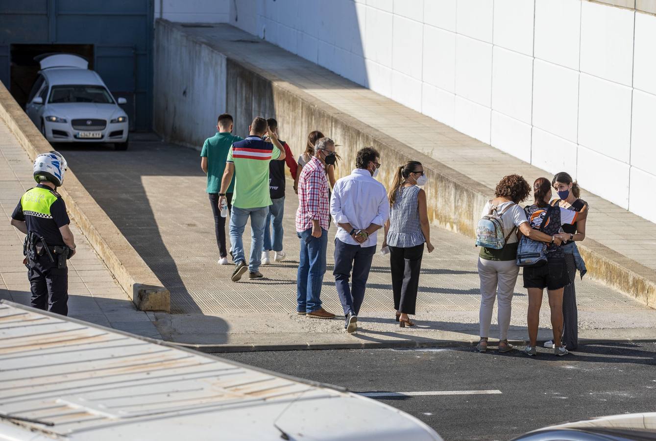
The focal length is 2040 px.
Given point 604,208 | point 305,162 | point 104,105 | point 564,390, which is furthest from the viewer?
point 104,105

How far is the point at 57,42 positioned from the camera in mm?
63031

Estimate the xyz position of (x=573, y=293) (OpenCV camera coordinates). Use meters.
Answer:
(2.21, 0.65, 18.39)

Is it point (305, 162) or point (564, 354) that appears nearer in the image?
point (564, 354)

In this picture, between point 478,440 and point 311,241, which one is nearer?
point 478,440

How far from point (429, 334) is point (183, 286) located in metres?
4.05

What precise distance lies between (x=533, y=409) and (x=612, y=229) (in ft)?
40.1

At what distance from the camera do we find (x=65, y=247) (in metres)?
15.7

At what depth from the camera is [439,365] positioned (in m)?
17.2

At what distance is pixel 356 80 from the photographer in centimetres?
4828

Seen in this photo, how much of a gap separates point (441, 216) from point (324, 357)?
14727mm

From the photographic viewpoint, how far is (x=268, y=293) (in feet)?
71.4

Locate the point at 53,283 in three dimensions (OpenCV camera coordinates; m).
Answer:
(-2.10, 0.48, 15.62)

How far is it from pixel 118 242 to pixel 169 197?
14385 millimetres

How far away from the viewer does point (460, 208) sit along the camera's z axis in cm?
3039

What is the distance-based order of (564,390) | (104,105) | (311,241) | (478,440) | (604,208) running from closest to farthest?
(478,440) < (564,390) < (311,241) < (604,208) < (104,105)

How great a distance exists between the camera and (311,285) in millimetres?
19531

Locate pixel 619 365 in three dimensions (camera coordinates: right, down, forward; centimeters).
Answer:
(247, 123, 1737)

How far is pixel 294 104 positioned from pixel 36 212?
2878 centimetres

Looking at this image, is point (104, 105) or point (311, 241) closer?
point (311, 241)

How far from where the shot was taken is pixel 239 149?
22.2 meters

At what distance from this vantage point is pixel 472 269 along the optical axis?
25.2 m

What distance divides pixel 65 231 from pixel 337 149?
24.3 m
